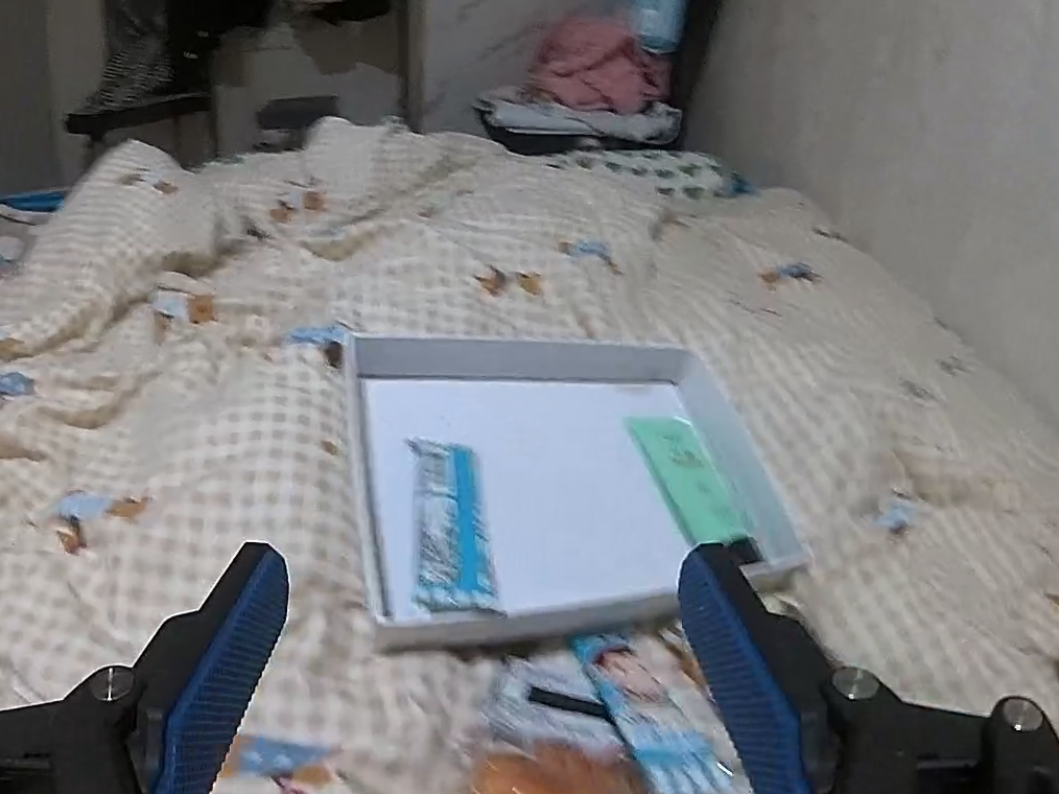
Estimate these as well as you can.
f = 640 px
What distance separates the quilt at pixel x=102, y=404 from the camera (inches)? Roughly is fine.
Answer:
Roughly 16 inches from the viewpoint.
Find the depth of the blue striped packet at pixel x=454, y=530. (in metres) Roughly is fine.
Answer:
0.33 metres.
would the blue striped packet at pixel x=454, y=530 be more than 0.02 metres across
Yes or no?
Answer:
Yes
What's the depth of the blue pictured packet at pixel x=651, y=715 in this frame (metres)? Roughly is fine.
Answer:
Its depth is about 0.26 metres.
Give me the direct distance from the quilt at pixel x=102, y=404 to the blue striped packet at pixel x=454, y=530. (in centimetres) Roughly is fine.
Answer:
Roughly 28 centimetres in a straight line.
